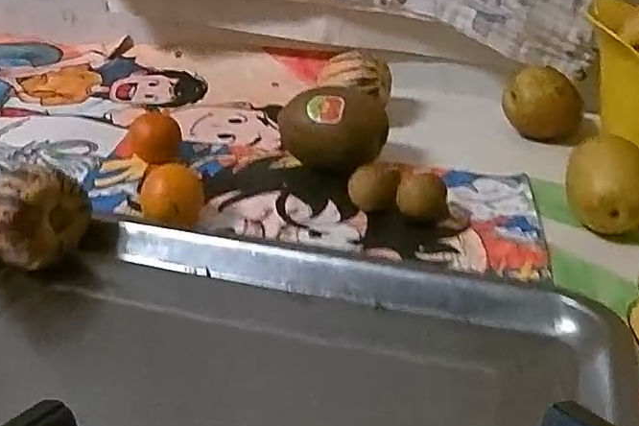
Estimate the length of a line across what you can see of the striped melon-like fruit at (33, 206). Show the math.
Actual span ≈ 4.6 cm
Edges: (27, 168), (44, 267)
Apparent span = √((44 − 27)² + (267 − 168)²) = 100 px
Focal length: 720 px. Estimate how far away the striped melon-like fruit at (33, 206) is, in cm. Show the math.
Distance = focal length × actual span / apparent span = 720 × 4.6 / 100 = 33.1 cm
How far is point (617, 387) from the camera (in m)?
0.241
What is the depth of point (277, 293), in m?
0.320
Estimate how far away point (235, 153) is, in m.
0.455
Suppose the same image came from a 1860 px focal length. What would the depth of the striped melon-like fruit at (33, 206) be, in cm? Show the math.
Distance = focal length × actual span / apparent span = 1860 × 4.6 / 100 = 85.6 cm
